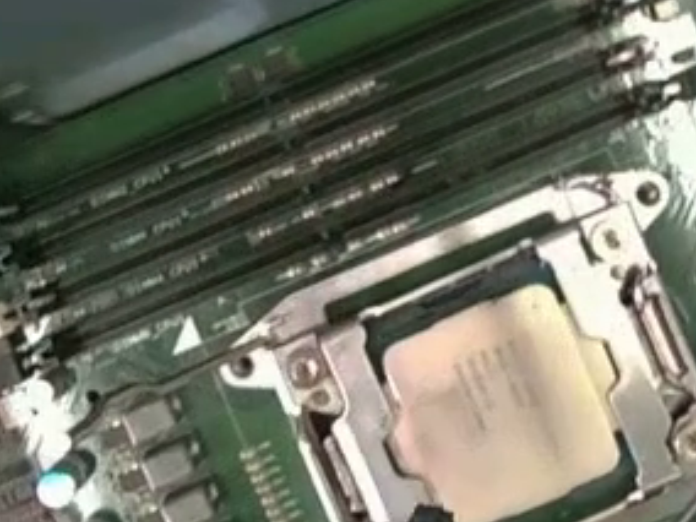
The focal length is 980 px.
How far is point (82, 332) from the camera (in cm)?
20.8
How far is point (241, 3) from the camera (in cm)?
18.2
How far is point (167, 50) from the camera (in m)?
0.198
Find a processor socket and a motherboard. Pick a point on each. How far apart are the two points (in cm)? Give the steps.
Processor socket: at (496, 373), depth ≈ 20.1 cm
Motherboard: at (682, 214), depth ≈ 21.0 cm
Gap in the image plane ≈ 5.3 cm
Depth gap = 21.0 - 20.1 = 0.9 cm
Distance = sqrt(gap in the image plane^2 + depth gap^2) = sqrt(5.3^2 + 0.9^2) = 5.4 cm
